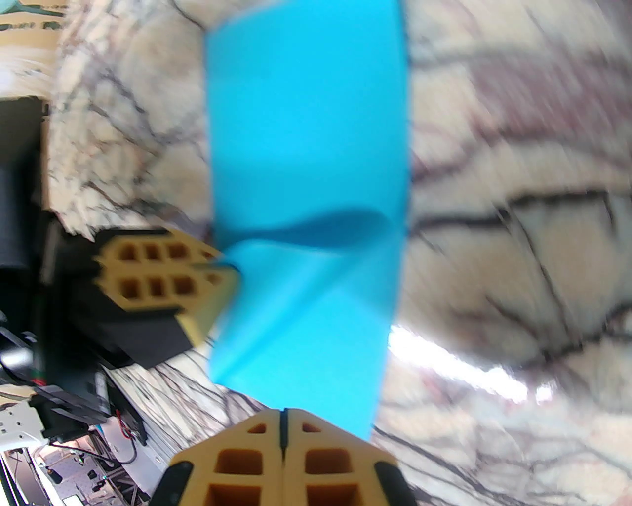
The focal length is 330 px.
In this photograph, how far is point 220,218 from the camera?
0.538ft

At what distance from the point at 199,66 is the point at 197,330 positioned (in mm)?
135

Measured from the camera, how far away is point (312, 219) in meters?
0.13

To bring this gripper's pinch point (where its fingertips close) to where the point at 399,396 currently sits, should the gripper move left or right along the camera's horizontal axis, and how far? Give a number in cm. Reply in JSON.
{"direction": "right", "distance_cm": 4.3}

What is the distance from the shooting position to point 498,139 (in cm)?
7.7

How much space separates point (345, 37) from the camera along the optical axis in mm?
100

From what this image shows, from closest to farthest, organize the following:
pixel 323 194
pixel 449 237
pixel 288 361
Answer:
pixel 449 237
pixel 323 194
pixel 288 361

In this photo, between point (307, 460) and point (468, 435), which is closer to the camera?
point (307, 460)

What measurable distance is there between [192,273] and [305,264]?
0.163 feet

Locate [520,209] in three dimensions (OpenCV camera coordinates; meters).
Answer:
(0.069, -0.014, 0.078)

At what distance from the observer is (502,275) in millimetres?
86

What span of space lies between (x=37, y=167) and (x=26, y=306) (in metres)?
0.07

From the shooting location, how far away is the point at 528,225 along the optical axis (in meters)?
0.08

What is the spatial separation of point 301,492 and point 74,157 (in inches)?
16.56

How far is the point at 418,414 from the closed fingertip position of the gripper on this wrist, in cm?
5.8

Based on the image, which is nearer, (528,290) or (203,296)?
(528,290)

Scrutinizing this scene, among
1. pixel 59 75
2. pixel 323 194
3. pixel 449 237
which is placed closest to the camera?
pixel 449 237

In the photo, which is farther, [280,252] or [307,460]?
[280,252]

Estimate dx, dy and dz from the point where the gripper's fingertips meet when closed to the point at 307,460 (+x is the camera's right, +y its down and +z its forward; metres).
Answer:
(0.003, -0.001, -0.023)

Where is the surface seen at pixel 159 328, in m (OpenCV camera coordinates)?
(-0.051, 0.029, 0.125)

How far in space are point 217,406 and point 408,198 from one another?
18.9 cm

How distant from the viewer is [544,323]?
77 mm

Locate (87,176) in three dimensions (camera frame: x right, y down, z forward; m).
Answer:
(-0.215, -0.086, 0.303)

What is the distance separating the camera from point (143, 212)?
22.1 centimetres

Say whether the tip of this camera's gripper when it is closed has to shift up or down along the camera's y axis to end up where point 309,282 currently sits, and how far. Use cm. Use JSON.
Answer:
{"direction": "up", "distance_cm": 3.9}

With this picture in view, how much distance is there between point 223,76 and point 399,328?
13.7 cm

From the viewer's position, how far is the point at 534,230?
7.6 cm
